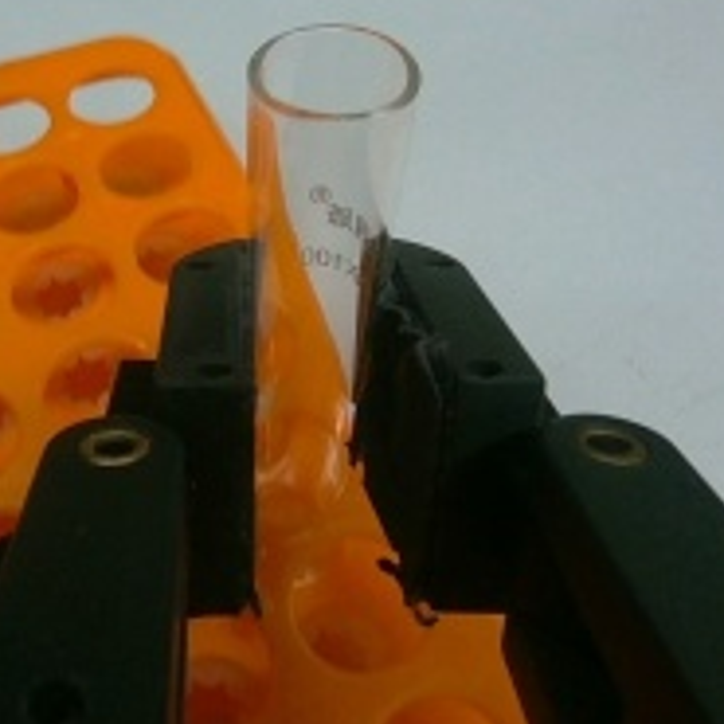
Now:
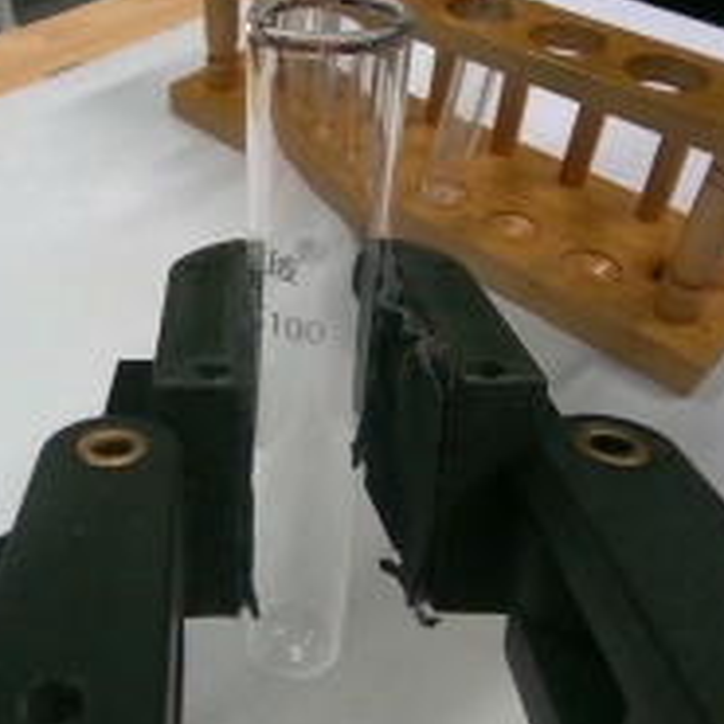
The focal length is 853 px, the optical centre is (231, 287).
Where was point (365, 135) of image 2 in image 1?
moved
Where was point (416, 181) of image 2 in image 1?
out of view
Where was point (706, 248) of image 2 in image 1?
out of view
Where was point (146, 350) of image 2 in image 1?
out of view
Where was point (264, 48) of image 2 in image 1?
moved
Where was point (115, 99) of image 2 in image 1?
out of view
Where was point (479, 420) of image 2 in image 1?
on the gripper
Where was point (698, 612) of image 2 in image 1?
on the gripper
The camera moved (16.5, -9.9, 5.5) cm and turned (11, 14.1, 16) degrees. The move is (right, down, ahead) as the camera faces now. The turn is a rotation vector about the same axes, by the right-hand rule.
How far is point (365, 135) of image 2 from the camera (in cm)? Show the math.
In image 1: it moved, so can't triangulate
Estimated depth ≈ 6.8 cm
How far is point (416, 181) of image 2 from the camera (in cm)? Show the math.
In image 1: out of view, so can't triangulate
Estimated depth ≈ 31.8 cm
